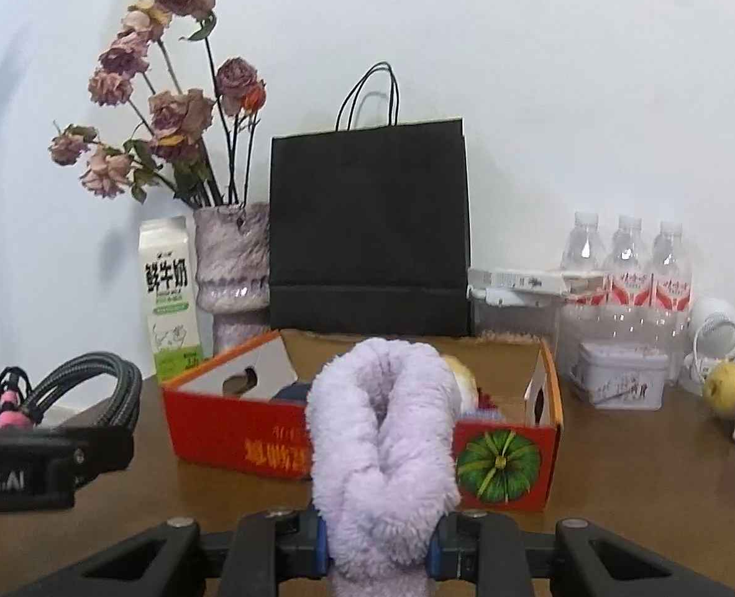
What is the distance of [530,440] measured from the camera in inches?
11.00

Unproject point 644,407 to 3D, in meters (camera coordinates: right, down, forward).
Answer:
(0.328, 0.116, 0.464)

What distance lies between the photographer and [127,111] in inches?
30.18

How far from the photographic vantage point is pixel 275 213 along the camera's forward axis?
0.59 metres

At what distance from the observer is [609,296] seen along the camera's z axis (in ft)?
1.78

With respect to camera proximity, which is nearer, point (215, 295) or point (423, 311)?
point (423, 311)

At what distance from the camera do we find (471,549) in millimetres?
83

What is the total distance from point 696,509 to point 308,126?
2.248 feet

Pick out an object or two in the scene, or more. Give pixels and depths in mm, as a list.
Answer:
- purple plush [382, 463]: 109 mm

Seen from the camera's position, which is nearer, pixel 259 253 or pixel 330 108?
pixel 259 253

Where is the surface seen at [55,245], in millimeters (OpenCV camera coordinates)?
(-699, -153, 869)

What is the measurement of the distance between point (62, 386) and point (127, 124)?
74.9 centimetres

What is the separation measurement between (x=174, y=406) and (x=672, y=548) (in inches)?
16.16

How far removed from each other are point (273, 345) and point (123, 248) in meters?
0.46

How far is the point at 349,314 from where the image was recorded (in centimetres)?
57.7

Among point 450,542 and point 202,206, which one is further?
point 202,206

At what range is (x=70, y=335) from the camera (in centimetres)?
89.1

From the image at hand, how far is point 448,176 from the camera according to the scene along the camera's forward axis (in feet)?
1.69
